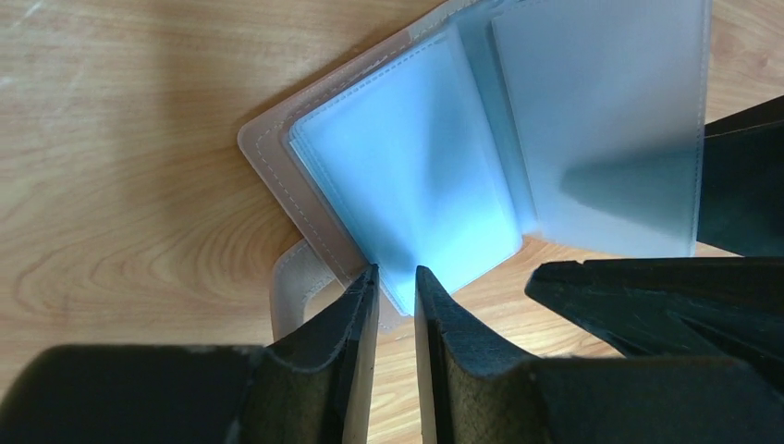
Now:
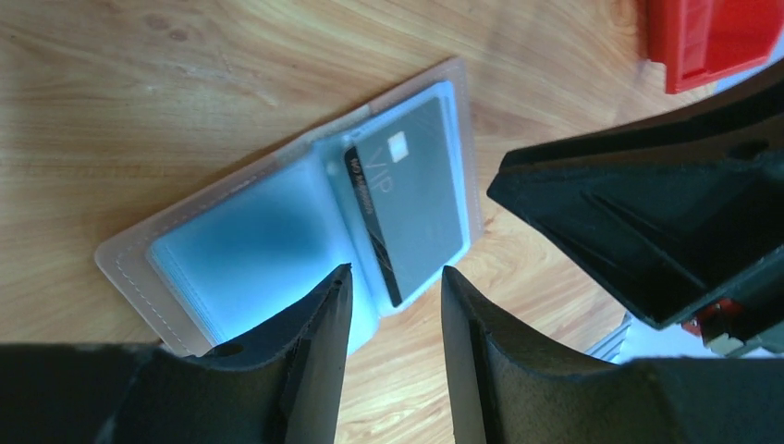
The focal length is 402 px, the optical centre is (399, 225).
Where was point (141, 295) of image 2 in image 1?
[278, 182]
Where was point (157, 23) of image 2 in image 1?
out of view
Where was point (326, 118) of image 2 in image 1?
out of view
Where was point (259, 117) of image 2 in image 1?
out of view
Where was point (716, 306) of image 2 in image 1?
out of view
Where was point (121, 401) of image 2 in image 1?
on the gripper
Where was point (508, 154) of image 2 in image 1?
moved
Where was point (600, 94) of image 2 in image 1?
out of view
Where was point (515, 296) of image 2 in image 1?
hidden
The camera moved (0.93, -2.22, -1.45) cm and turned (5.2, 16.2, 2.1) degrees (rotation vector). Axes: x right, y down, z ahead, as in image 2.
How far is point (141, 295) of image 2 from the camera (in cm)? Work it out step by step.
In image 1: (278, 182)
Lens distortion: small
With the camera's turn undone = (278, 182) rotated by (-5.2, -16.2, -2.1) degrees = (138, 223)
Disparity in y = 223 − 295 = -72 px
Pixels from centre = 223 − 225 = -2 px
Depth = (focal length × move down − pixels from centre × move ahead) / disparity = (402 × (-2.22) − (-2) × (-1.45)) / (-72) = (-892.44 − 2.9) / (-72) = -895.34 / (-72) = 12.4 cm
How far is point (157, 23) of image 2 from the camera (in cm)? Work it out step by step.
In image 1: out of view, so can't triangulate
Estimated depth ≈ 10.3 cm
